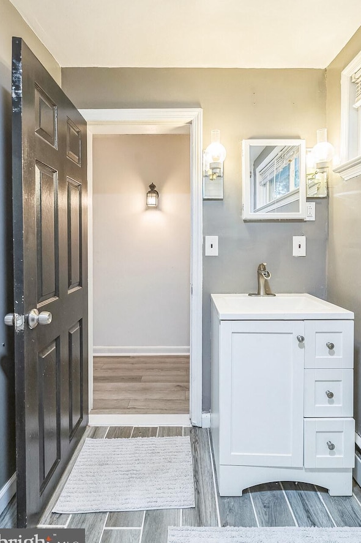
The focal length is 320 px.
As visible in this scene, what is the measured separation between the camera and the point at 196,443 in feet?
6.65

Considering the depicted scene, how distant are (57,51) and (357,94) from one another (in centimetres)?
178

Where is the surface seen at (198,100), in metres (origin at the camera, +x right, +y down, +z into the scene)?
(0.12, -1.12, 2.11)

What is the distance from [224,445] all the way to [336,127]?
1.92 meters

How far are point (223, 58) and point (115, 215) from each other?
1.94 m

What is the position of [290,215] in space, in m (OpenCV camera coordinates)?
(0.72, -0.37, 2.09)

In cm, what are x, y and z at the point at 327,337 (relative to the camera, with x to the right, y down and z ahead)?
(71, 32, 155)

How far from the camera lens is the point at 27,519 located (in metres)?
1.27

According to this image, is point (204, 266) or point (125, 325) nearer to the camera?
point (204, 266)

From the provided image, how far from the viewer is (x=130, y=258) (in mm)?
3538

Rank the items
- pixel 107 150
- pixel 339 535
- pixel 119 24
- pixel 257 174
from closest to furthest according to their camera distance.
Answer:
pixel 339 535 < pixel 119 24 < pixel 257 174 < pixel 107 150

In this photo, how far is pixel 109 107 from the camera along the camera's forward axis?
2127 millimetres

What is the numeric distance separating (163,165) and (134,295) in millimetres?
1447

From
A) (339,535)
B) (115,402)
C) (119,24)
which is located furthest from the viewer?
(115,402)

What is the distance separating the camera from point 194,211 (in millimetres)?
2132

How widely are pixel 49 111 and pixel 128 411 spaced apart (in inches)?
78.7

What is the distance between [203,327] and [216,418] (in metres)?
0.59

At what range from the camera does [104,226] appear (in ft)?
11.5

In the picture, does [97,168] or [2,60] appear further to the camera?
[97,168]

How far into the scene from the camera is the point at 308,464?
1.55 m

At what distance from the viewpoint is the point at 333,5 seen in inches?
60.6

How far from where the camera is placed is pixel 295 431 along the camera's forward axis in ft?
5.07

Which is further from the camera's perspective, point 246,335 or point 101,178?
point 101,178
